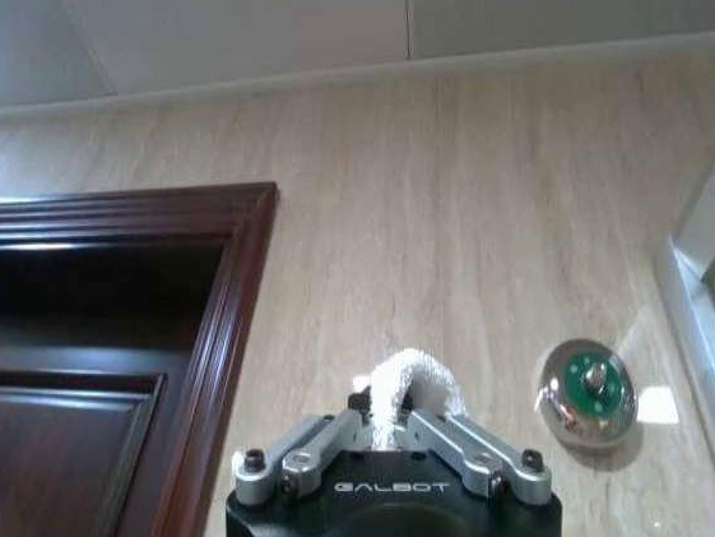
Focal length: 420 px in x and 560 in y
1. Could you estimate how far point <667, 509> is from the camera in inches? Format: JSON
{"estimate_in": 15.2}
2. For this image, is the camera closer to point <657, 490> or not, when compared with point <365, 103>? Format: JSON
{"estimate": true}
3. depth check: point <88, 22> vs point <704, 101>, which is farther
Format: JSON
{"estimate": "point <88, 22>"}
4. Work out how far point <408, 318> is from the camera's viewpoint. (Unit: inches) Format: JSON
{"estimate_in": 20.6}
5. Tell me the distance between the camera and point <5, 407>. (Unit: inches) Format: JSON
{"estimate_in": 26.7}
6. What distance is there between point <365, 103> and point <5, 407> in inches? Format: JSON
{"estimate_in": 28.1}
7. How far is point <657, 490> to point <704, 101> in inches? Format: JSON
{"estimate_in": 18.2}
